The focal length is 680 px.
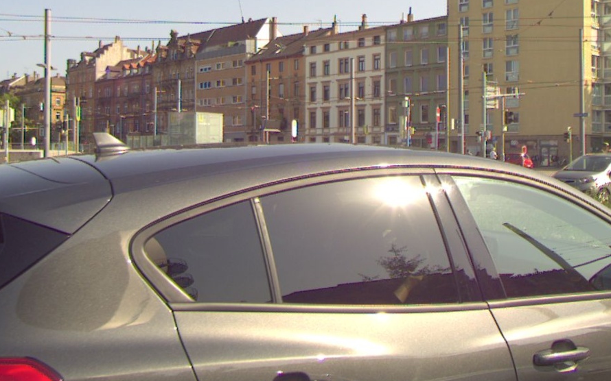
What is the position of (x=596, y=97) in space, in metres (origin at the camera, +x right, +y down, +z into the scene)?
(30.20, -9.42, 72.18)

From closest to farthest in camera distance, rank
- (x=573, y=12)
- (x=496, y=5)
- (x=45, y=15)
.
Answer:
1. (x=45, y=15)
2. (x=573, y=12)
3. (x=496, y=5)

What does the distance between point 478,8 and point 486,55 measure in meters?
5.34

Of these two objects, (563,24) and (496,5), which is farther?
(496,5)

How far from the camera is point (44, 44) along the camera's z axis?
2799cm

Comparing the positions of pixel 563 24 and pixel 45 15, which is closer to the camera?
pixel 45 15

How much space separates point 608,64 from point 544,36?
7141 millimetres

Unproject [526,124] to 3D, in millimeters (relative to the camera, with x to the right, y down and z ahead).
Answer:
(23234, -6834, 73031)

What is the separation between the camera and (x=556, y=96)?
70.6 metres

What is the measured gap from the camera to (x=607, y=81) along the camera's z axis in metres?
74.1

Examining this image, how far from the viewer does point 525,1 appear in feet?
237

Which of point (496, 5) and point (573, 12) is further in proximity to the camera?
point (496, 5)

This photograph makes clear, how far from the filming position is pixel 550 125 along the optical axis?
234ft

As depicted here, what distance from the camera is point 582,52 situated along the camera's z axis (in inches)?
2728

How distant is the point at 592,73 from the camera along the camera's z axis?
7117 cm

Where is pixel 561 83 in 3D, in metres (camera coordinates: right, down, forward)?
(25.98, -10.58, 70.07)

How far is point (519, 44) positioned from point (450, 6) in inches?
385

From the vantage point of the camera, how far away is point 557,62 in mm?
70218

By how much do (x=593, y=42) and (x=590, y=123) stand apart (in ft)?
27.0

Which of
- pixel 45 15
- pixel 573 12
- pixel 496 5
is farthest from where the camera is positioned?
pixel 496 5

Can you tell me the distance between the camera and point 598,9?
71.7 m

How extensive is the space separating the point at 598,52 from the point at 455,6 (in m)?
15.9

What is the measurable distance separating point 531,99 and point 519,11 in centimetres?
913
